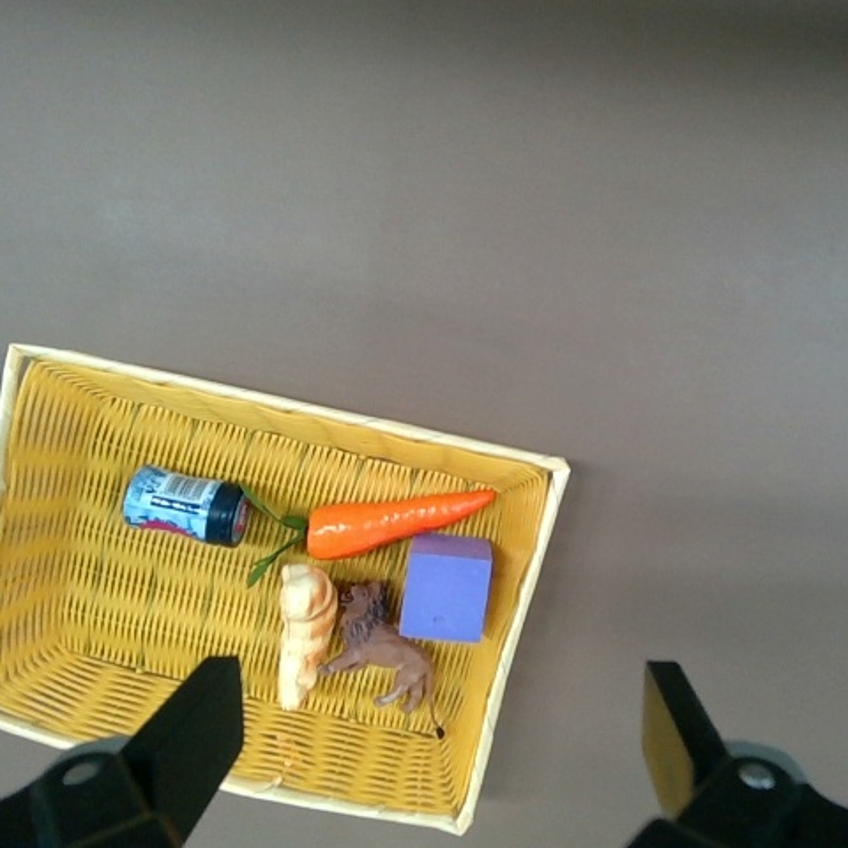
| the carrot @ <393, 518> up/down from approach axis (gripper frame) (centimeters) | 4.9 down |
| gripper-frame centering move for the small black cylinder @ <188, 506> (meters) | 0.207 to the left; 0.035 down |
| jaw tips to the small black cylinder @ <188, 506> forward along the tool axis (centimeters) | 32.6 |
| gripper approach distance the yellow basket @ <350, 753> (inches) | 13.7 |
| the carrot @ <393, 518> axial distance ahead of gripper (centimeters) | 34.6 |
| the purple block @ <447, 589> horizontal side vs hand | left |
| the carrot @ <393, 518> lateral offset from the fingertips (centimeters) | 6.3 to the left |
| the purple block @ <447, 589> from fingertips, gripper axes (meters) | 0.020 to the left; 0.093 down; 0.314 forward |
